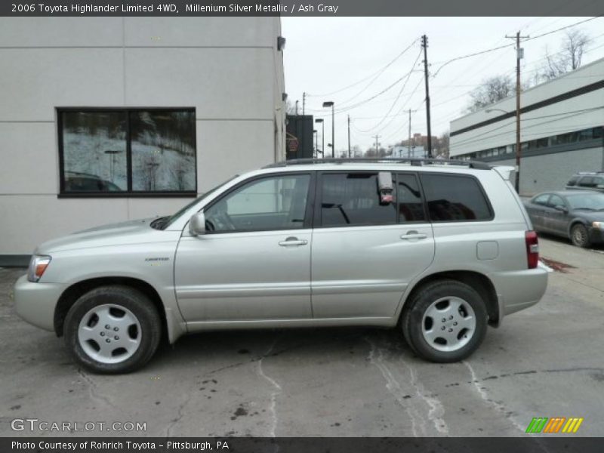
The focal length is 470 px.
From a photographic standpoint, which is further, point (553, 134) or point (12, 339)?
point (553, 134)

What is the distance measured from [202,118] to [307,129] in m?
14.2

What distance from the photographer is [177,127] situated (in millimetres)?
8273

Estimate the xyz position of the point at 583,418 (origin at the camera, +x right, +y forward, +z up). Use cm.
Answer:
(195, 324, -133)

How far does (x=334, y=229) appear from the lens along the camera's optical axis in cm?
402

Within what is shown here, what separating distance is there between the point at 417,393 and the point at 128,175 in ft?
21.4

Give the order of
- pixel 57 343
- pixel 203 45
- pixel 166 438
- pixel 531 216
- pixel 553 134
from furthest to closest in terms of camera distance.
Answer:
pixel 553 134 > pixel 531 216 > pixel 203 45 > pixel 57 343 > pixel 166 438

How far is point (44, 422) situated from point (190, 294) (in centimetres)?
134

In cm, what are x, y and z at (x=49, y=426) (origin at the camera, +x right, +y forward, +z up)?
(-171, 317, -136)

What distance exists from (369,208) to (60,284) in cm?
267

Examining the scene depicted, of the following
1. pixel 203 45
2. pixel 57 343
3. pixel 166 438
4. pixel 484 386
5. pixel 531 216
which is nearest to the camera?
pixel 166 438

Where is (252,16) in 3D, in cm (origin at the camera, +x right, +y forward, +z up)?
(-85, 799, 359)

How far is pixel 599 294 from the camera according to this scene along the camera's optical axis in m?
6.76

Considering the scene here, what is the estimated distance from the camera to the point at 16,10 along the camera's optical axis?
26.2 ft

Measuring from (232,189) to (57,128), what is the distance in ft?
18.7

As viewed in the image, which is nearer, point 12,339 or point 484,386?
point 484,386

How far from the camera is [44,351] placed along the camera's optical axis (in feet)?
15.0

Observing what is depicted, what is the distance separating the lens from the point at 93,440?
119 inches

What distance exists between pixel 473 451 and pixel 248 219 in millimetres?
2456

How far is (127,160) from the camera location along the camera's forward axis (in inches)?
326

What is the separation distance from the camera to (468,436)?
304 centimetres

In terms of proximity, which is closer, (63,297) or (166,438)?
(166,438)

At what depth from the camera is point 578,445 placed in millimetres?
2920
